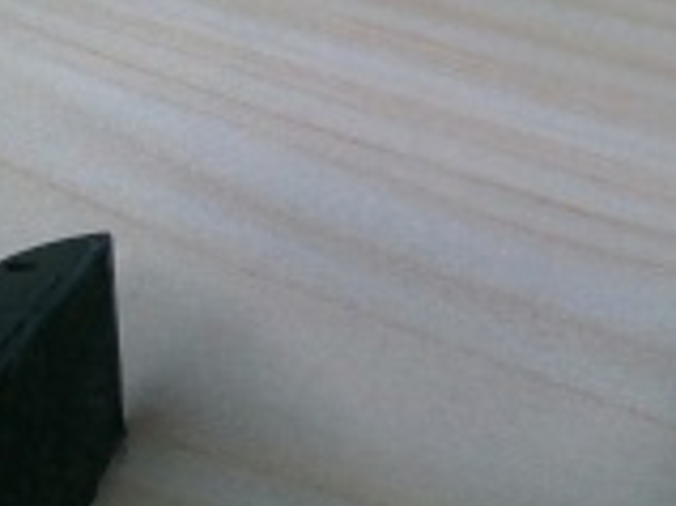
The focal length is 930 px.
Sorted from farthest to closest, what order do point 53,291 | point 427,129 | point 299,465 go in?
point 427,129, point 299,465, point 53,291

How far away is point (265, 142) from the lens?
0.398ft

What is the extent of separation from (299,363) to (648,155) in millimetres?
53

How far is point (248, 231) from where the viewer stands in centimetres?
11.5

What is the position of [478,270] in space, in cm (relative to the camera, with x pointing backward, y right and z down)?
(-11.1, 1.7, 0.2)

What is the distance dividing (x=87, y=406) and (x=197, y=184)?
0.136ft

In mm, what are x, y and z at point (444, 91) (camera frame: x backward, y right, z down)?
(-124, 14, -22)

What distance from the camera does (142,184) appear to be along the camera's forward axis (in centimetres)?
11.9

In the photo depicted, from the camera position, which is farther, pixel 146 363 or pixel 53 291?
pixel 146 363

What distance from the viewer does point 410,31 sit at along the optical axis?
0.129 metres

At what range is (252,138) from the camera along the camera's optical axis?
122 mm

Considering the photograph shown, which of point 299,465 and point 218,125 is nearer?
point 299,465

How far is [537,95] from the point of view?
12.3cm

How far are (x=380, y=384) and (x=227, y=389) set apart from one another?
1.7 cm

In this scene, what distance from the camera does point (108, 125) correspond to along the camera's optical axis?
0.404ft

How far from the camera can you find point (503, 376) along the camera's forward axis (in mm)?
105

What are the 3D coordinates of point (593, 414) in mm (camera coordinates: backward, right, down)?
(-103, 29, 18)

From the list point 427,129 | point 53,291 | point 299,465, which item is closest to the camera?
point 53,291

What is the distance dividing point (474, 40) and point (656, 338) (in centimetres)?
4.9

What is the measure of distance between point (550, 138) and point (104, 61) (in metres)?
0.062

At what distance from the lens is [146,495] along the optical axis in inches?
3.94

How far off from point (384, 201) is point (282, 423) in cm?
3.1
